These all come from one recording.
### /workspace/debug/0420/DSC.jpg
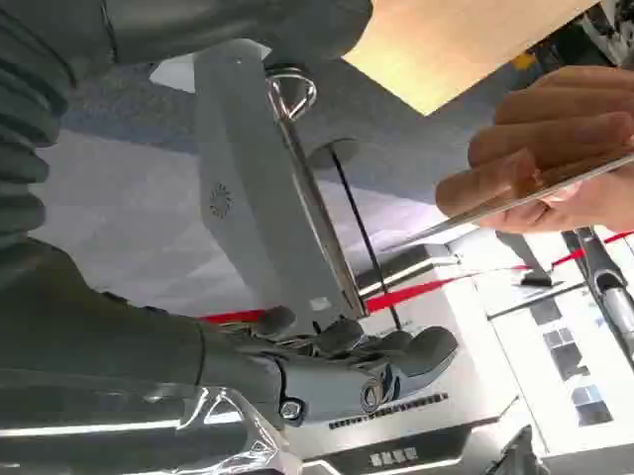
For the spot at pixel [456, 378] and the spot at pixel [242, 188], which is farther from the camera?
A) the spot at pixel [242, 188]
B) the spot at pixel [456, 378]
B
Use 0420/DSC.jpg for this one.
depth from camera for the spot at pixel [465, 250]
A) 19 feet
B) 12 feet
A
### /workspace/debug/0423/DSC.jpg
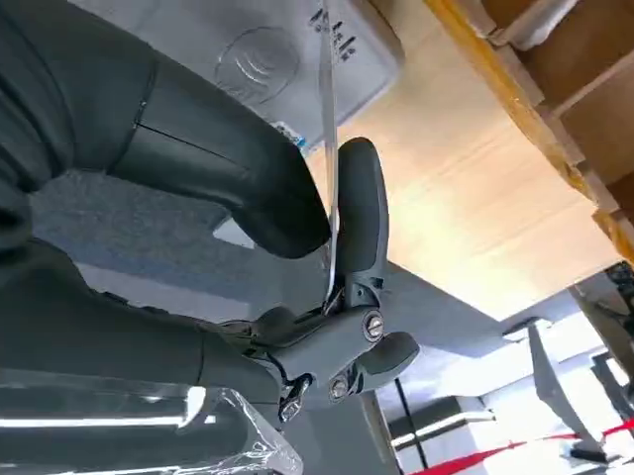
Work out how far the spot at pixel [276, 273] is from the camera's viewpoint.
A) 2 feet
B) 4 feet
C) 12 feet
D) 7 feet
B
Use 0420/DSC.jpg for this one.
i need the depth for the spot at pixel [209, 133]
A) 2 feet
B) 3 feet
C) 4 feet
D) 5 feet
C
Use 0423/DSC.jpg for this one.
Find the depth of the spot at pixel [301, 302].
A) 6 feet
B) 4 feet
B
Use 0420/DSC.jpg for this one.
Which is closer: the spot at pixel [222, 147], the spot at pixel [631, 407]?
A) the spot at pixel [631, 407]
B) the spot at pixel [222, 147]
B
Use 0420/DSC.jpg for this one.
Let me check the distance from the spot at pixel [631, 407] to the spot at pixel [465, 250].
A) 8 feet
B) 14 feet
A
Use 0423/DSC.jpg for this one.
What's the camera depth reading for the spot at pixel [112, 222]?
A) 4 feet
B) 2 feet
A
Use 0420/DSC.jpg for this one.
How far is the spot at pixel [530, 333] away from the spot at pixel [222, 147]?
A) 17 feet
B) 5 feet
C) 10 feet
A
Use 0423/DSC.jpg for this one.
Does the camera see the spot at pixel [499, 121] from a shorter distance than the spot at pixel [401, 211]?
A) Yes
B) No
A
